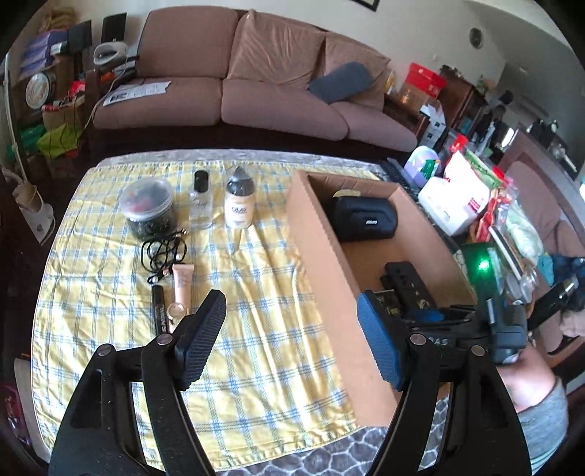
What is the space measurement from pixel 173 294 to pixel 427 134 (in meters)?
2.199

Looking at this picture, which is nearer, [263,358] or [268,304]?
[263,358]

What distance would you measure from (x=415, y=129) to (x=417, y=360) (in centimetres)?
166.3

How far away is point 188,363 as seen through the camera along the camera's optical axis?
6.7 centimetres

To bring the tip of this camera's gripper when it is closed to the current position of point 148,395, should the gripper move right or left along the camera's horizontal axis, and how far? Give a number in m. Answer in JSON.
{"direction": "left", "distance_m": 0.043}

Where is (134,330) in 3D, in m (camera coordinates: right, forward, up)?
(-0.185, 0.202, -0.112)

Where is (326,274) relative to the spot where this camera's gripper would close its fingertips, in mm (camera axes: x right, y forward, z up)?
(43, 137, -11)

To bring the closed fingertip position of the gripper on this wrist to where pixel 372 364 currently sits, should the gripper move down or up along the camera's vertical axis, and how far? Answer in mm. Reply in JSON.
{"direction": "down", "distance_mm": 87}

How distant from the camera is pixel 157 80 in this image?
2.829 feet

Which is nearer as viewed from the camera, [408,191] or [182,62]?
[408,191]

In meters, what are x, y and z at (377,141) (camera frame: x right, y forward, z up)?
(0.503, 1.163, 0.550)

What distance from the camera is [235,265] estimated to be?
304 millimetres

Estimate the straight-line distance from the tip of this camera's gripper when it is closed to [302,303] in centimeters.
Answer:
17.1

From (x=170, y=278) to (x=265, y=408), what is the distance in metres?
0.199

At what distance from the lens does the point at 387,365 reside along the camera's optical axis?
0.235ft

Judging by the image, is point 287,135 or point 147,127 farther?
point 287,135

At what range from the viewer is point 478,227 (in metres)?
0.470

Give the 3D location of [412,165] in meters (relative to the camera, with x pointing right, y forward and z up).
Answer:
(0.418, 0.668, 0.241)

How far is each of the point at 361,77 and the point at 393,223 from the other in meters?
1.218

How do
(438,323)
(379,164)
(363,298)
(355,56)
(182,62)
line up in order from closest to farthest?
(363,298) < (438,323) < (379,164) < (182,62) < (355,56)

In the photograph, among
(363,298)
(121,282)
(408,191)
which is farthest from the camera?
(408,191)

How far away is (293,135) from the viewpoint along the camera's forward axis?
0.985m

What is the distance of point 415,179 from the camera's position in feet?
2.176

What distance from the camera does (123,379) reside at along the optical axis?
5.6 centimetres

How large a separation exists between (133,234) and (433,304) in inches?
19.84

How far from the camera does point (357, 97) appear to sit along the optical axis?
1307 millimetres

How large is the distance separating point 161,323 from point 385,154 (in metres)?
1.425
